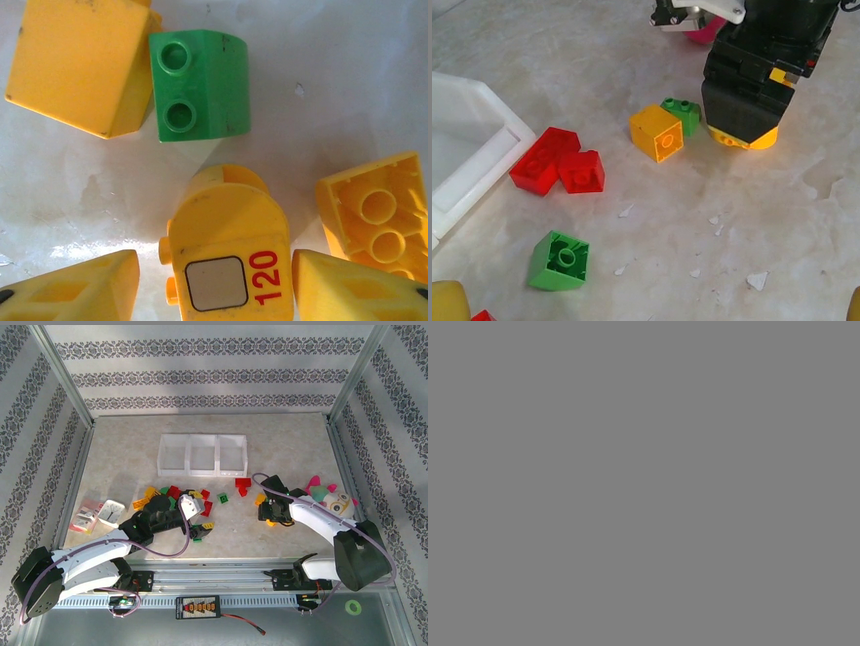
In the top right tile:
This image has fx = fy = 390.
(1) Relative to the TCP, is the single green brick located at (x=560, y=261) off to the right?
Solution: nope
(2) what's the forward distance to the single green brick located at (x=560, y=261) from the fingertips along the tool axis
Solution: 14.0 centimeters along the approach axis.
